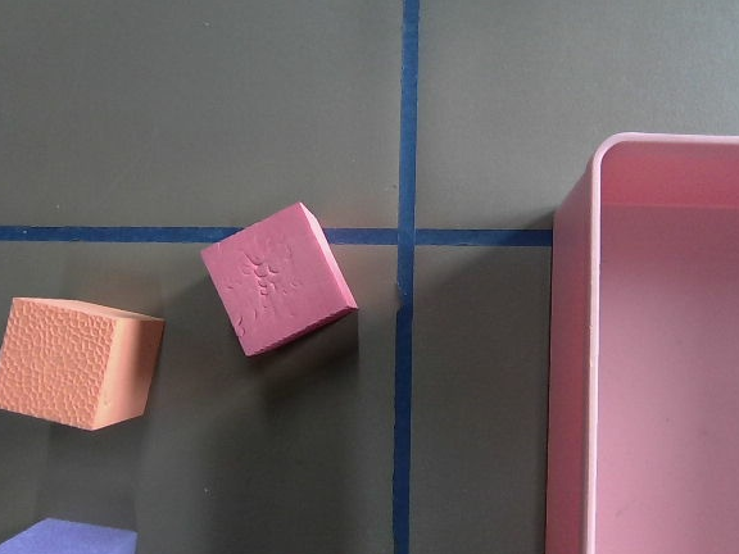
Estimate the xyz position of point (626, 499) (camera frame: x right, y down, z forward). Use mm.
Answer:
(148, 128, 342)

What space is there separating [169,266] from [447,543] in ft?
0.782

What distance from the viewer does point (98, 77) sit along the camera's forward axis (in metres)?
0.384

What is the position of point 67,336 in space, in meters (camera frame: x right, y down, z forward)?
(-0.160, 0.032, 0.311)

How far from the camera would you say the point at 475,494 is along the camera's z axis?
35.0 cm

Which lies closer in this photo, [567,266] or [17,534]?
[567,266]

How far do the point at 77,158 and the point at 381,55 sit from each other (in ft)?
0.676

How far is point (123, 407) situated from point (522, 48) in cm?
32.0

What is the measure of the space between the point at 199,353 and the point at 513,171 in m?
0.223

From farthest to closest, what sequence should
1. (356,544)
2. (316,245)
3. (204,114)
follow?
(204,114)
(356,544)
(316,245)

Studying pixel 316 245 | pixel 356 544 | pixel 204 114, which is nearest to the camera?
pixel 316 245

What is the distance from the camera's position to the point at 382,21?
374 mm

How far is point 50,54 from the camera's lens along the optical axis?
38.7cm

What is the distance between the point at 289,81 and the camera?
375mm

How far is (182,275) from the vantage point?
1.217 feet

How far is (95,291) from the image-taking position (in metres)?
0.374

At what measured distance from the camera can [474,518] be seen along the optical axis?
13.76 inches

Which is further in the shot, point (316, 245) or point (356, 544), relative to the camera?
point (356, 544)

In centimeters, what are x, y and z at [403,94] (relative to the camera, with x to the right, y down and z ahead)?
(2.1, -11.3, 37.0)

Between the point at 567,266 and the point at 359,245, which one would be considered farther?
the point at 359,245

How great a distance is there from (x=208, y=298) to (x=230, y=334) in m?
0.027

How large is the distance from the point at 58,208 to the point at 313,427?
216 mm

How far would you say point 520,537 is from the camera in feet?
1.140
